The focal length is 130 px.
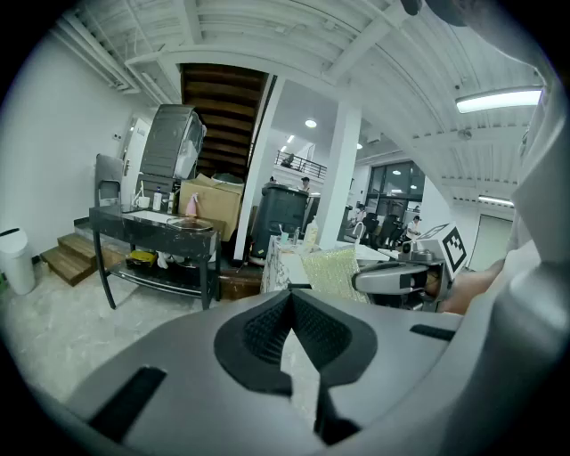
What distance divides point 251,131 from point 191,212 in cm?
185.0

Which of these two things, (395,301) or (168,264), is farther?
(168,264)

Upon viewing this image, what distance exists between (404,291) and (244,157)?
3.10m

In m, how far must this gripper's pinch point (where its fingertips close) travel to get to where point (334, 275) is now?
0.10

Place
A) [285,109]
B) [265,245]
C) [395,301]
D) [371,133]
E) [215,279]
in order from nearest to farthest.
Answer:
[395,301]
[215,279]
[265,245]
[285,109]
[371,133]

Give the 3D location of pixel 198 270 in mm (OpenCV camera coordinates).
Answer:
(-832, 421, 1096)

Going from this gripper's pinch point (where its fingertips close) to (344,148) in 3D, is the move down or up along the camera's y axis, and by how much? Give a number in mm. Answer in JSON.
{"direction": "up", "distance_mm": 909}

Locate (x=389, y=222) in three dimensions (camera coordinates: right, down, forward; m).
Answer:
(2.294, -0.073, 2.591)

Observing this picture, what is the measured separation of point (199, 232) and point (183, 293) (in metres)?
0.55

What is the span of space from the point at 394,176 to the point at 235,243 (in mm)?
6099

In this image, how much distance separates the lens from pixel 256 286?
1353mm

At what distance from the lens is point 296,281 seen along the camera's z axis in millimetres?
898

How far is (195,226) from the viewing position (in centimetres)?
75.7

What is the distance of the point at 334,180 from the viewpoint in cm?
137.0

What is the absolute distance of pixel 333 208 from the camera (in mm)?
1407

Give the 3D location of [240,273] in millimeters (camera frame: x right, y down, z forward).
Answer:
(-507, 524, 1365)

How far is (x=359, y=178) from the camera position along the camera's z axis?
207.32 inches

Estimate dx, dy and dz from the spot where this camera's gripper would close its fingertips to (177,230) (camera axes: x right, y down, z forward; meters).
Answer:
(-0.618, -0.027, 0.522)

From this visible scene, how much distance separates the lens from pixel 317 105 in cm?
255.5

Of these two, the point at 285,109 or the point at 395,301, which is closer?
the point at 395,301

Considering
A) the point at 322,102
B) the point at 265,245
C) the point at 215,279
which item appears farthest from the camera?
the point at 322,102

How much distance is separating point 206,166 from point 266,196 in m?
2.18

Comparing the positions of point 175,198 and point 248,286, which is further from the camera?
point 248,286

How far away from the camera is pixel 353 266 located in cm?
17.2

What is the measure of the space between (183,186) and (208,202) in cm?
27.0

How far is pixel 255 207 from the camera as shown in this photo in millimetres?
1816

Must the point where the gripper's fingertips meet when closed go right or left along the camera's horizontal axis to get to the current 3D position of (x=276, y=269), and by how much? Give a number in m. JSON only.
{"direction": "left", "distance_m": 0.081}
